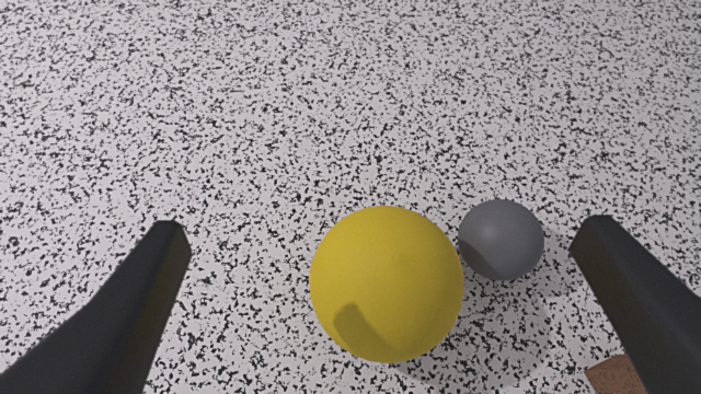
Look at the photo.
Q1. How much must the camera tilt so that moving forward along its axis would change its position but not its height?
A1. Approx. 64 deg

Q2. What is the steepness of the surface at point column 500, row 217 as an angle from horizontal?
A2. Approx. 22 deg

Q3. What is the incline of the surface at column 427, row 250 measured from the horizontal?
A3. Approx. 24 deg

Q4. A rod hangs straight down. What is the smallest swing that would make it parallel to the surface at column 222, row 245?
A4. Approx. 90 deg

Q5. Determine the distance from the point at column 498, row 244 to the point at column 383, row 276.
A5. Approx. 6.7 centimeters

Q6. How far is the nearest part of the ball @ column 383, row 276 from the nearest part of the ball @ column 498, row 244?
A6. Approx. 1.2 centimeters

